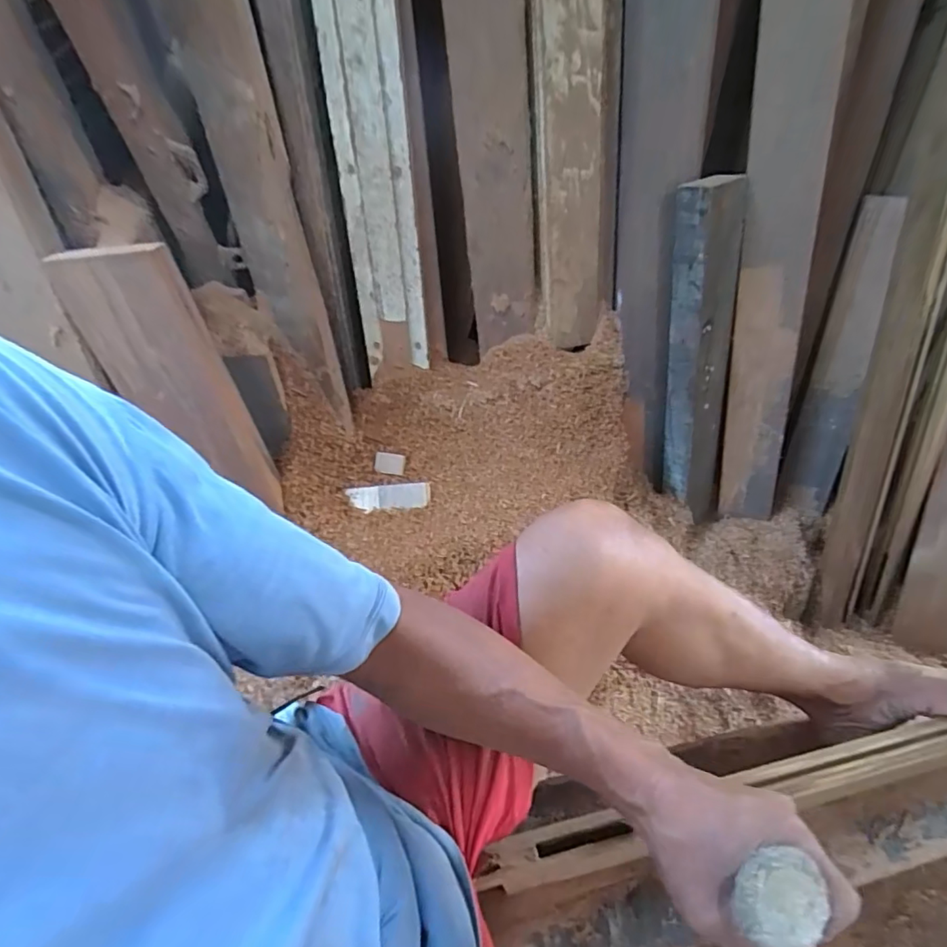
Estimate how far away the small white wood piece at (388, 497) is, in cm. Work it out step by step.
Opposite edges: (348, 500), (431, 494)
Real size ≈ 14.5 cm
Size in the image = √((431 - 348)² + (500 - 494)²) = 83 px
Focal length ≈ 530 px
Distance = focal length × real size / size in the image = 530 × 14.5 / 83 = 92.6 cm
